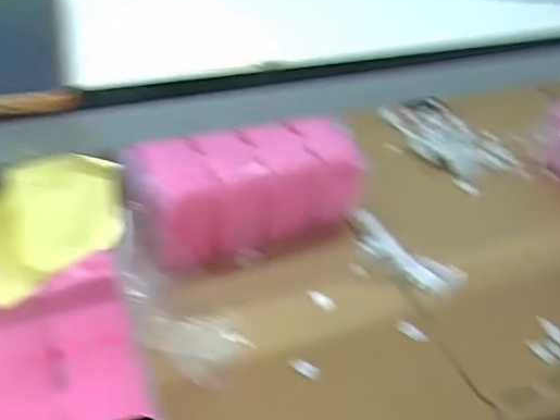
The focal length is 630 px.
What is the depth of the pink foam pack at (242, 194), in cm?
91.6
